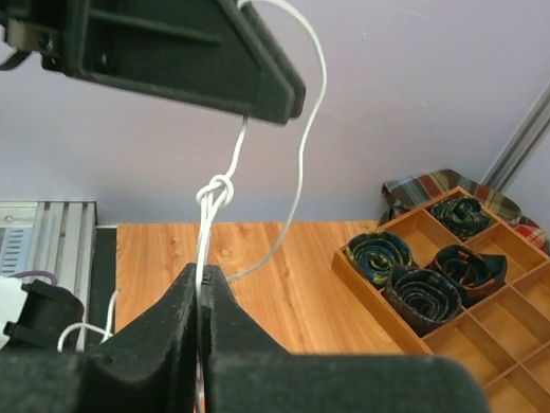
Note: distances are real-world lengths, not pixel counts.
straight-line distance pixel [272, 234] to pixel [127, 410]: 720 mm
range pixel [466, 147] to pixel [263, 75]: 758 mm
distance between pixel [476, 121] and pixel [125, 216]: 614 mm
pixel [127, 410] z-depth: 44 mm
estimated depth of pixel [164, 266]: 667 mm
lens-to-pixel [466, 147] distance: 837 mm
closest to lens, pixel [263, 75] or pixel [125, 216]: pixel [263, 75]
pixel [476, 121] depth value: 800 mm
